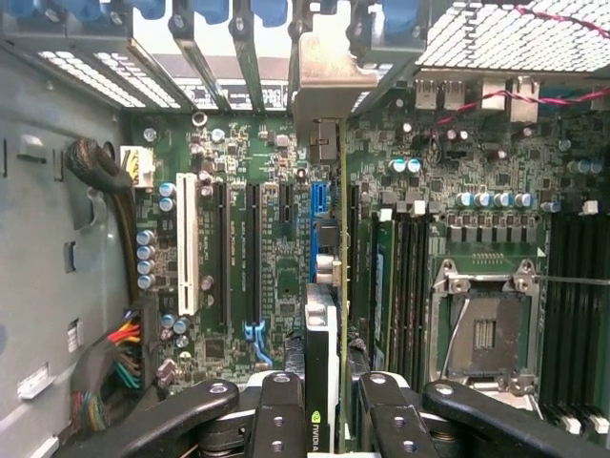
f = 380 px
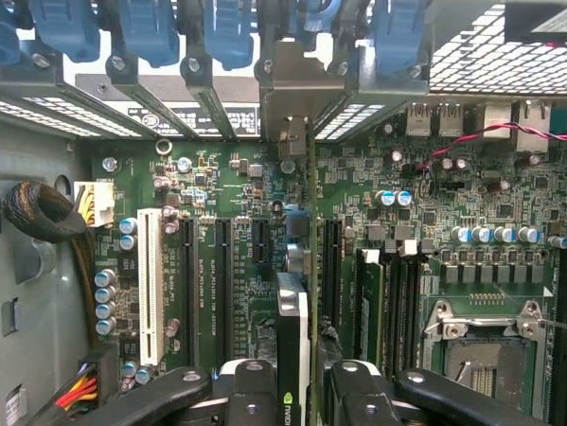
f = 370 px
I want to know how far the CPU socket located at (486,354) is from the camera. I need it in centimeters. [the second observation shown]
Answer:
22.4 cm, roughly.
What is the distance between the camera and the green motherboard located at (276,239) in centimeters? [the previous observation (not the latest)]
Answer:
Estimated at 24.3 cm.
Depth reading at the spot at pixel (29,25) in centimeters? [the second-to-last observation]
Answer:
Roughly 12.3 cm from the viewpoint.
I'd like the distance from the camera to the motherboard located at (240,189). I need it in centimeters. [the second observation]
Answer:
21.2 cm from the camera.
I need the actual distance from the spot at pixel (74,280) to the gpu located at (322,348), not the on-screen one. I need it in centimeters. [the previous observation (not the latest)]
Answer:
It comes to 13.3 cm.
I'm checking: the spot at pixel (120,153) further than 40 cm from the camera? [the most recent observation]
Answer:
no
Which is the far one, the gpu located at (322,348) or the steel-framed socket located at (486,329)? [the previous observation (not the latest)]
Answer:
The steel-framed socket is deeper.
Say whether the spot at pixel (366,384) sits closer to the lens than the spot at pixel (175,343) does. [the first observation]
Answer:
yes
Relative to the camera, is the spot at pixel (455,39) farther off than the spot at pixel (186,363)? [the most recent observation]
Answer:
no
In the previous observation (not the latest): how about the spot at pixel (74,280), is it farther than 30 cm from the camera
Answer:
no
